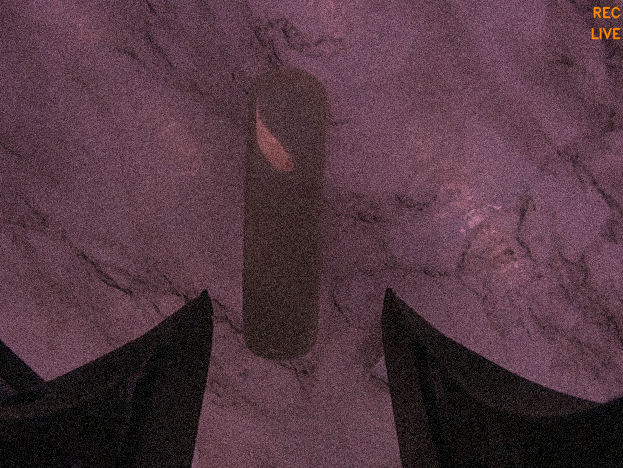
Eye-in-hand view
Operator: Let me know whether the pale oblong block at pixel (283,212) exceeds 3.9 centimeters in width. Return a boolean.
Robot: false
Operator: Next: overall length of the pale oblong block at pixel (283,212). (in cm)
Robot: 10.0 centimeters
